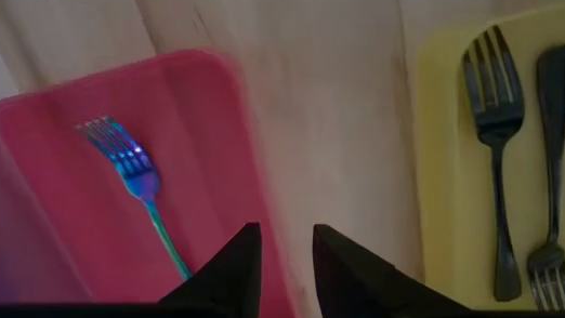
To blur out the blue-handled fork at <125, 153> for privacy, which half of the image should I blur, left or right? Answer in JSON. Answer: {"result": "left"}
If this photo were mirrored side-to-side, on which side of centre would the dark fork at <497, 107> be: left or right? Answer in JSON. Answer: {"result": "left"}
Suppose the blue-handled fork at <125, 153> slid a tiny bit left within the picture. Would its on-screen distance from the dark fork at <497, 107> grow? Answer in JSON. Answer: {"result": "yes"}
